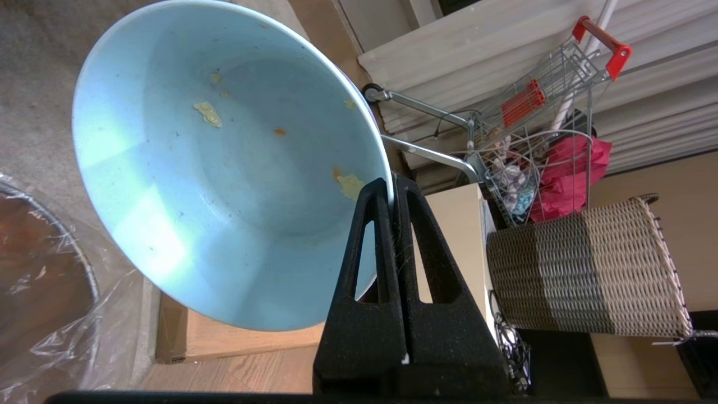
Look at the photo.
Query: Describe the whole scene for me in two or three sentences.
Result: A black gripper is holding a light blue bowl by its rim, with a few bits of food residue stuck inside. To the left is a round container with a clear plastic liner. On the right, the room appears tilted, with a wire shopping cart with red parts holding some items, a striped woven basket and pale curtains.
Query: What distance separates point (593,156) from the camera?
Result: approx. 42.6 in
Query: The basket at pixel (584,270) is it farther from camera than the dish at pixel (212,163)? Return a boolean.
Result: true
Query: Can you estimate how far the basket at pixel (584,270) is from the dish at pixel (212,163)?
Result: approx. 35.0 in
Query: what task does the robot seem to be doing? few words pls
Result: Emptying a bowl into the trash
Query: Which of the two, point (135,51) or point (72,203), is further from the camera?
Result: point (72,203)
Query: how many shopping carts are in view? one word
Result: One
